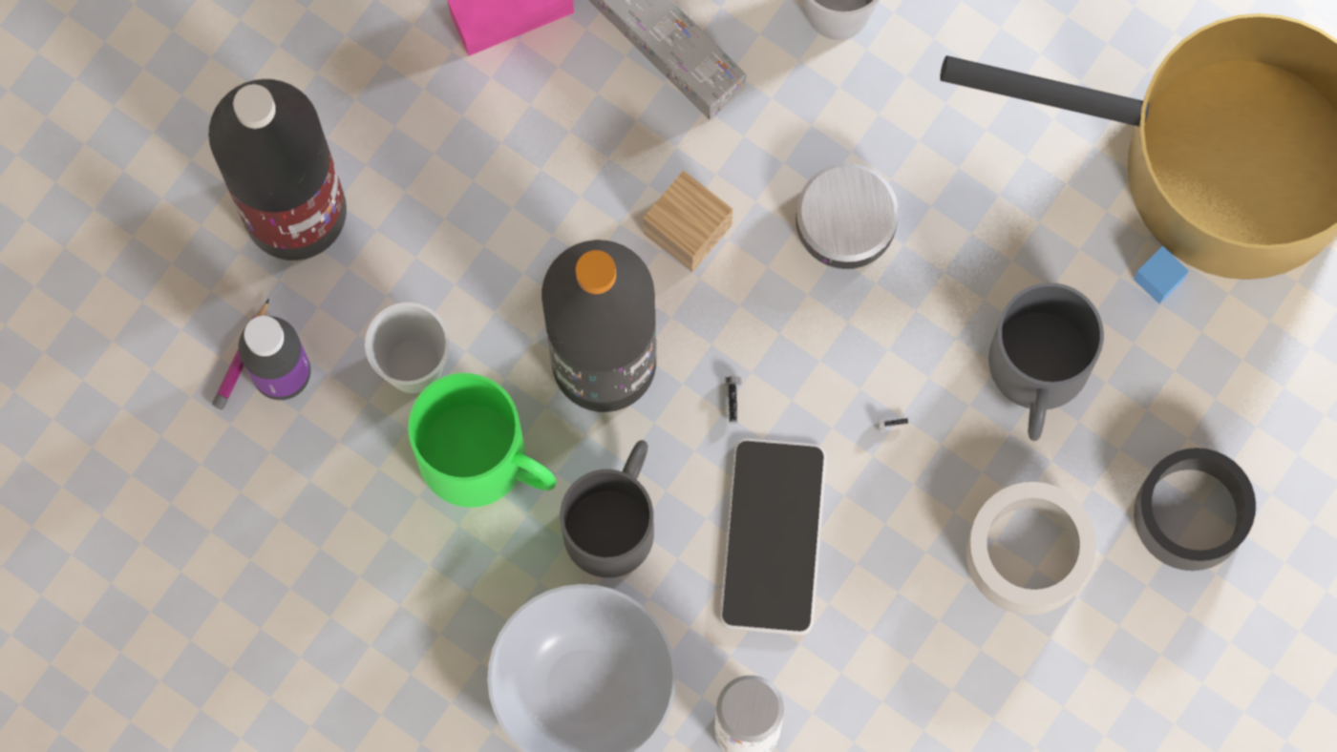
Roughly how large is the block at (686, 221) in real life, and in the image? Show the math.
Real size ≈ 6.1 cm
Endpoints: (665, 249), (710, 192)
Apparent size = √((710 − 665)² + (249 − 192)²) = 73 px
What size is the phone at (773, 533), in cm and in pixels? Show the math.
Real size ≈ 15.9 cm
Endpoints: (765, 632), (781, 442)
Apparent size = √((781 − 765)² + (632 − 442)²) = 191 px
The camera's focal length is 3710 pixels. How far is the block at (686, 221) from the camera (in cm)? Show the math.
Distance from the camera = focal length × real size ÷ apparent size = 3710 × 6.1 ÷ 73 = 310.0 cm
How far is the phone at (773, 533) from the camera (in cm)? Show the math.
Distance from the camera = focal length × real size ÷ apparent size = 3710 × 15.9 ÷ 191 = 308.8 cm
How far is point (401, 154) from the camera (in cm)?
314.1
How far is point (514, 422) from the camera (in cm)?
304.1
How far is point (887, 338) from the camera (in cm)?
310.5
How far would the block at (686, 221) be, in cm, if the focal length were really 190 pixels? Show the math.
Distance from the camera = focal length × real size ÷ apparent size = 190 × 6.1 ÷ 73 = 15.9 cm
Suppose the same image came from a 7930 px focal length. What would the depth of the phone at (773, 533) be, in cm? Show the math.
Distance from the camera = focal length × real size ÷ apparent size = 7930 × 15.9 ÷ 191 = 660.1 cm
